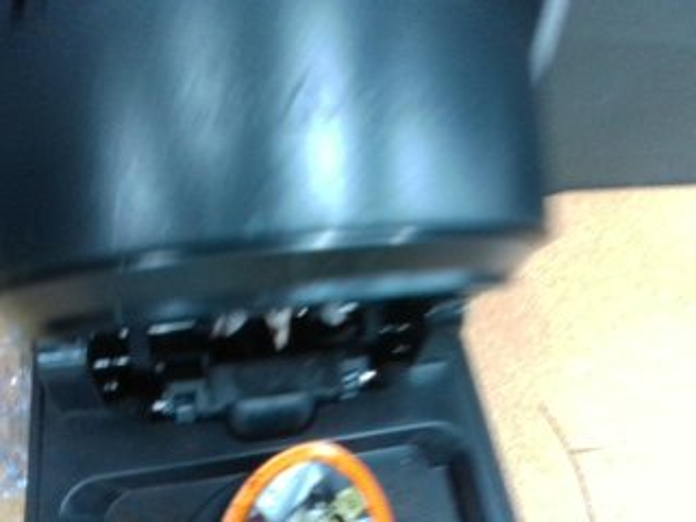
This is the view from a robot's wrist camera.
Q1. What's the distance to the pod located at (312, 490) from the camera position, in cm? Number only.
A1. 15.3

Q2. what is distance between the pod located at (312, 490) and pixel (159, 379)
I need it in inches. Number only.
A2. 2.1

